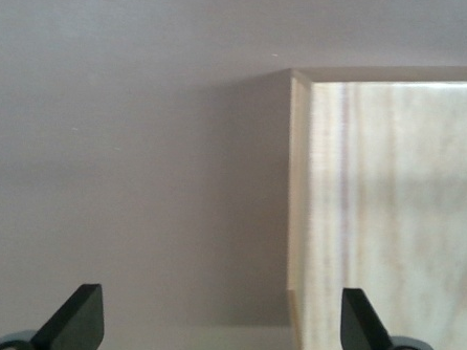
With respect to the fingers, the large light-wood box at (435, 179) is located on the right.
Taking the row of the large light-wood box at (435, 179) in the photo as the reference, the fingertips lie below it.
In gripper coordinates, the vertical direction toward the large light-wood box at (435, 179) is up.
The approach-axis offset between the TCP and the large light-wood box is 206 mm.
